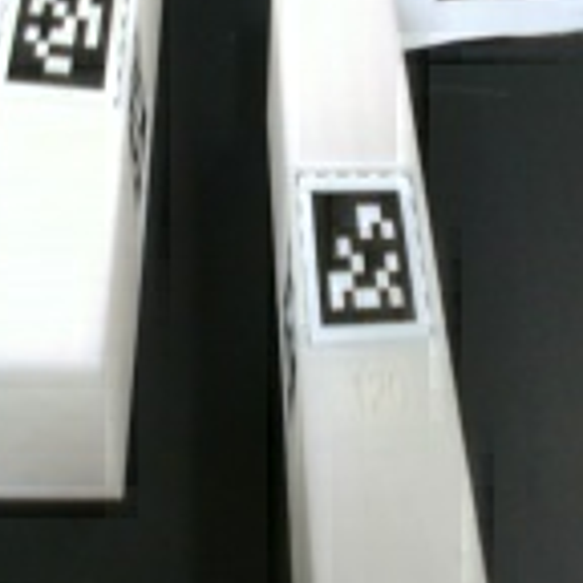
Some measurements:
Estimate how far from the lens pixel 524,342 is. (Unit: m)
It's roughly 0.164 m from the lens.
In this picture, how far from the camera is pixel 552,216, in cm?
Approximately 18.0 cm.
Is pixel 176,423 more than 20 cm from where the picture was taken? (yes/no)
no
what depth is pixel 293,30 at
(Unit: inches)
It's 6.0 in away.
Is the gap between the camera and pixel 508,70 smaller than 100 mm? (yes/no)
no
